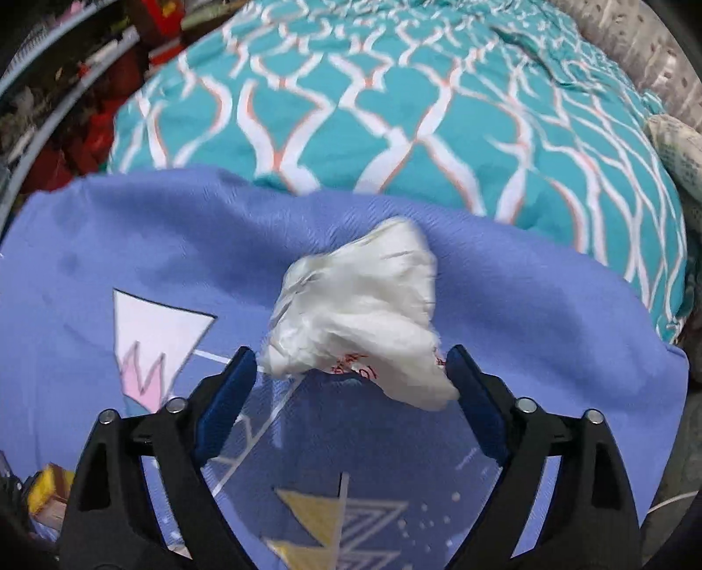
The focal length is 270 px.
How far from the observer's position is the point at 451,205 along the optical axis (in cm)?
14.0

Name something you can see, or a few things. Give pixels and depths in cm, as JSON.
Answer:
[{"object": "crumpled white wrapper", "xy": [358, 316], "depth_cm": 8.9}]

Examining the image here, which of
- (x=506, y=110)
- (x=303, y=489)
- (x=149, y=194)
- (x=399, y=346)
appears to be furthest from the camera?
(x=506, y=110)

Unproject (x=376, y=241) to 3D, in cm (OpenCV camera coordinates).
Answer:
(0.9, -1.5, 10.0)

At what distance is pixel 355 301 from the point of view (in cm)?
9.1

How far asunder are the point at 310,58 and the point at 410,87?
14.1 centimetres

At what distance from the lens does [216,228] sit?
13.1 cm

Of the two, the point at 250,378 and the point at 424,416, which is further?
the point at 424,416

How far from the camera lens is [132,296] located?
142 millimetres

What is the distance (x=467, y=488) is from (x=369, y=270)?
0.134m

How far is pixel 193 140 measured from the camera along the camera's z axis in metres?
0.176

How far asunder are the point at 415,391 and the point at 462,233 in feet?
0.256

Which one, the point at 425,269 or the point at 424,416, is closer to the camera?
the point at 425,269

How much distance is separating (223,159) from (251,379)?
153 millimetres

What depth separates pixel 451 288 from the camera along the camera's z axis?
0.130 meters

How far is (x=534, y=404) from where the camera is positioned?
0.211 ft

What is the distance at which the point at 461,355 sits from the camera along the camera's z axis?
0.094 meters

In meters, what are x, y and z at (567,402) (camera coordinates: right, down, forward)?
(0.140, 0.079, 0.120)
